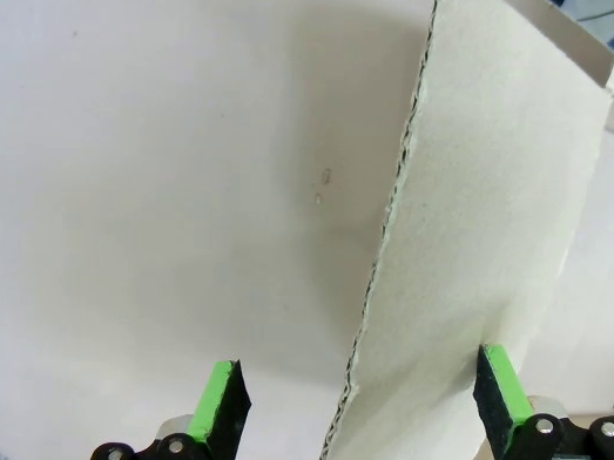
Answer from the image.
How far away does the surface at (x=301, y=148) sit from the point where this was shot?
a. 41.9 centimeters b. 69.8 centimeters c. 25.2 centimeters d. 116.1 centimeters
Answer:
c.
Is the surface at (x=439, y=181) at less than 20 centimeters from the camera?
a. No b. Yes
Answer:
b.
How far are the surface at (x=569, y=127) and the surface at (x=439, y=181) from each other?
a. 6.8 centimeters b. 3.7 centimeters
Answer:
a.
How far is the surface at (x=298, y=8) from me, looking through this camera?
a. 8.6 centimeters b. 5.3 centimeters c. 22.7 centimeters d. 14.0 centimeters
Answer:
c.
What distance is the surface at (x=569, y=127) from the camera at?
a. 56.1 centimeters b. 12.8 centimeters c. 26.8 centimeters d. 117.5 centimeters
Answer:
b.
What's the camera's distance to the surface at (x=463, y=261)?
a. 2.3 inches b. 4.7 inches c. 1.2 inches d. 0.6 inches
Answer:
b.
